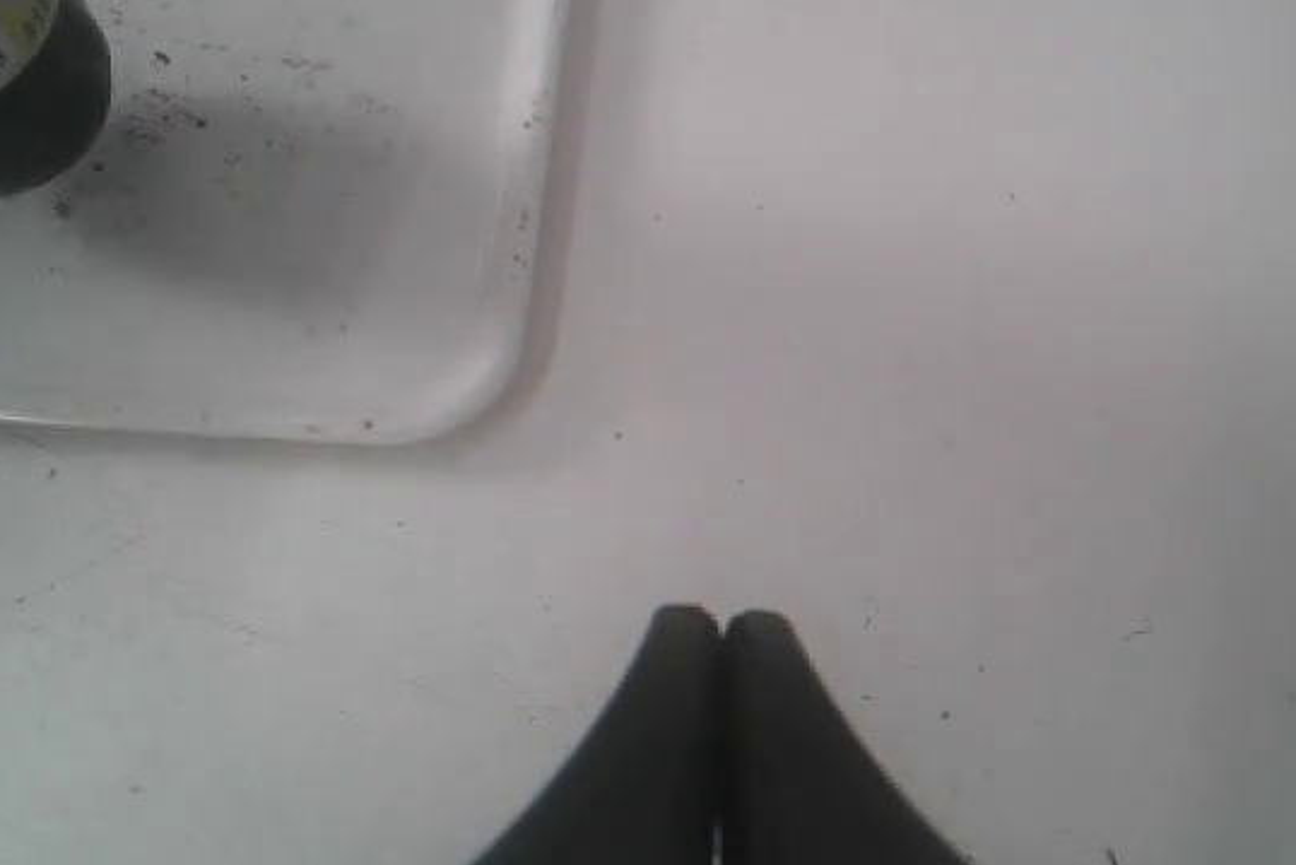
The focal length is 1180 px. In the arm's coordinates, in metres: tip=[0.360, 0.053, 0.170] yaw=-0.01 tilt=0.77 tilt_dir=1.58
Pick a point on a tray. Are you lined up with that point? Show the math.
Tray: pixel (287, 246)
Spot straight below the gripper: (709, 824)
Offset right in the image ≈ -0.117 m
Offset up in the image ≈ 0.146 m
Image right, in the arm's axes = (cos(yaw), sin(yaw)) = (cos(-0.01), sin(-0.01)) = (1.000, -0.010)
Image up, in the arm's axes = (-sin(yaw), cos(yaw)) = (0.010, 1.000)
Move = offset right · image right + offset up · image up = -0.117 · (1.000, -0.010) + 0.146 · (0.010, 1.000) = (-0.116, 0.147) m
Goal = tip + move = (0.360, 0.053) + (-0.116, 0.147) = (0.244, 0.200) m
Distance to move = √((-0.116)² + 0.147²) = 0.187 m
Lined up (within 0.02 m)? 0.187 ≥ 0.02, so no
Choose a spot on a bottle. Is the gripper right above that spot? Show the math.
Bottle: pixel (32, 54)
Spot straight below the gripper: (709, 824)
Offset right in the image ≈ -0.162 m
Offset up in the image ≈ 0.163 m
Image right, in the arm's axes = (cos(yaw), sin(yaw)) = (cos(-0.01), sin(-0.01)) = (1.000, -0.010)
Image up, in the arm's axes = (-sin(yaw), cos(yaw)) = (0.010, 1.000)
Move = offset right · image right + offset up · image up = -0.162 · (1.000, -0.010) + 0.163 · (0.010, 1.000) = (-0.160, 0.165) m
Goal = tip + move = (0.360, 0.053) + (-0.160, 0.165) = (0.200, 0.218) m
Distance to move = √((-0.160)² + 0.165²) = 0.230 m
Lined up (within 0.02 m)? 0.230 ≥ 0.02, so no
